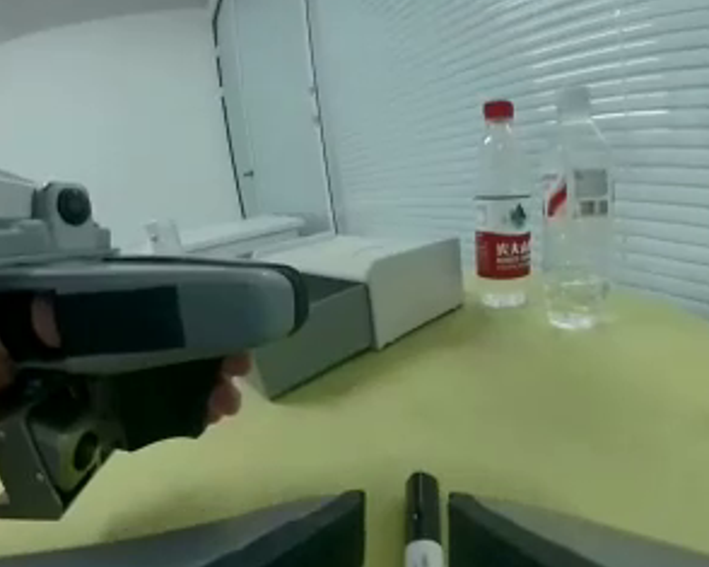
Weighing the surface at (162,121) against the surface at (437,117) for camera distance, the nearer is the surface at (437,117).
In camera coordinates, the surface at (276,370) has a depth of 289 millimeters.
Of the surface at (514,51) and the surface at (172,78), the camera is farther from the surface at (172,78).
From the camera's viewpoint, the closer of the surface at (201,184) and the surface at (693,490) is the surface at (693,490).
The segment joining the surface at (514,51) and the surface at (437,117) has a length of 216 millimeters.
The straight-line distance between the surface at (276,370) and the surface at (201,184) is 3109 millimeters.
